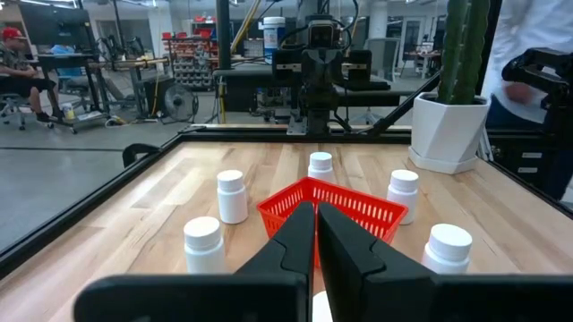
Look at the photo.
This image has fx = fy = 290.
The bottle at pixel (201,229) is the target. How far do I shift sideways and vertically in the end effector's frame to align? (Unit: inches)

3.6 inches to the left / 3.7 inches down

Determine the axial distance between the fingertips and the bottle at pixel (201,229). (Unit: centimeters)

13.6 centimeters

